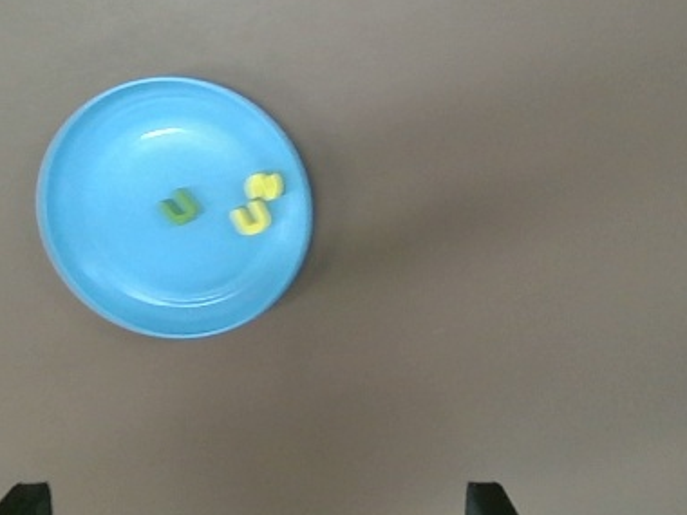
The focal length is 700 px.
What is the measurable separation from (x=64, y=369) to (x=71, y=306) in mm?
57

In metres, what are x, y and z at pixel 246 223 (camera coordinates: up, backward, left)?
(0.026, -0.526, 0.074)

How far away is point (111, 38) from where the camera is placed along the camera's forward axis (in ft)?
1.606

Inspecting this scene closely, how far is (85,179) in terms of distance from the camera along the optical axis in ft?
1.683

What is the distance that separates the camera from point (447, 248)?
0.553 metres

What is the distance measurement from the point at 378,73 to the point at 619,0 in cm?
17.9

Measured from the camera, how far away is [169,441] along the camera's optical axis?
23.28 inches

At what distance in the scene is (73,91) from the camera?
49.9 centimetres

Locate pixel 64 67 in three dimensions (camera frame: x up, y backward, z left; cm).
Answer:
(13.8, -49.4, 20.3)

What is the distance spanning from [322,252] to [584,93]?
0.229 metres

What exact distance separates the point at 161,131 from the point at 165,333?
0.507 feet

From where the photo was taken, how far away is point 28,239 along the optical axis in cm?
53.1

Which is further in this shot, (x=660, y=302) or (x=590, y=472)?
(x=590, y=472)

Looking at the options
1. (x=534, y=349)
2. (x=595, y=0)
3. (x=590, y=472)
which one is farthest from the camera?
(x=590, y=472)

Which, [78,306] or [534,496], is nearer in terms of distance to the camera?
[78,306]

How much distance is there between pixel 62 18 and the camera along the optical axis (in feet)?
1.586

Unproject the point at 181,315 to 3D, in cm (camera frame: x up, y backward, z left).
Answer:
(-4.5, -54.1, 12.6)

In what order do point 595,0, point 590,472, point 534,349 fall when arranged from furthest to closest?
point 590,472 > point 534,349 > point 595,0

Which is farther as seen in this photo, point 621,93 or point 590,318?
point 590,318

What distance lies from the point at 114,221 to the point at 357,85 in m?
0.209

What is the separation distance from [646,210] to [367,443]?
0.963 ft

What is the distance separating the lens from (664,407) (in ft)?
1.998

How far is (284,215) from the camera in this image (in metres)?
0.524
